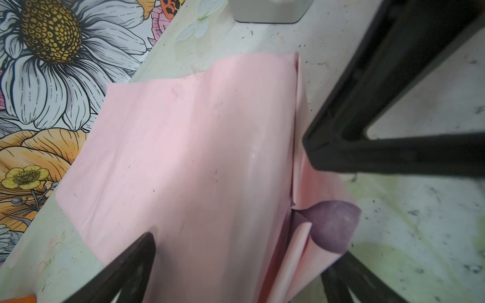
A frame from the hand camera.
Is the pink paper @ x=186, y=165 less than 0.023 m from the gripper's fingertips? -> No.
